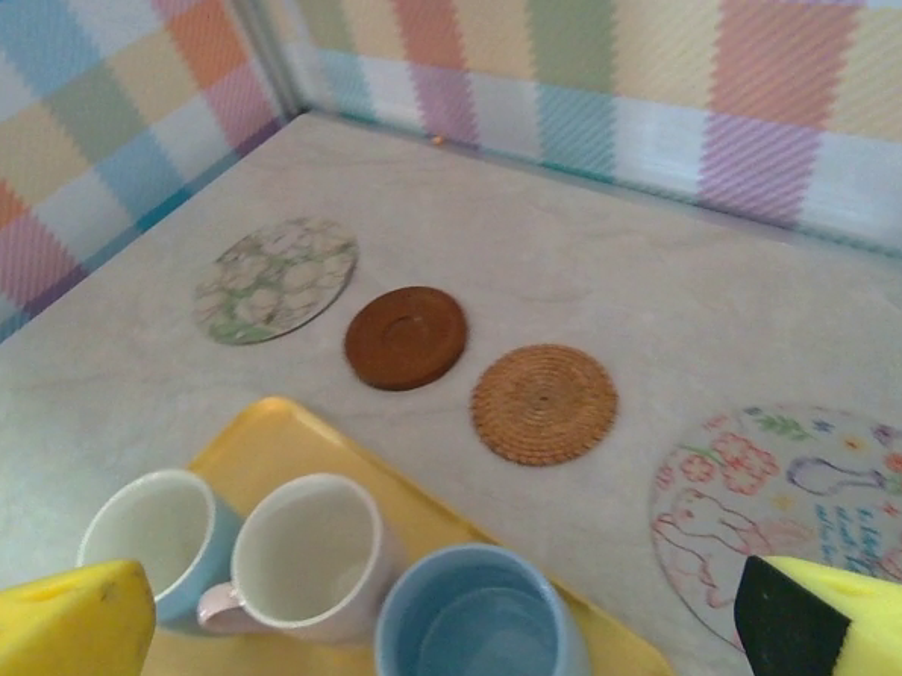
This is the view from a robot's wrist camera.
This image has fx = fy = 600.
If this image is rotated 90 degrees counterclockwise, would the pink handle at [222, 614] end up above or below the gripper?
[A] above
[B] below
[B] below
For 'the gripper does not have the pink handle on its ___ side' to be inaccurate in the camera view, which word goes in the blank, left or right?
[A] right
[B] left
[B] left
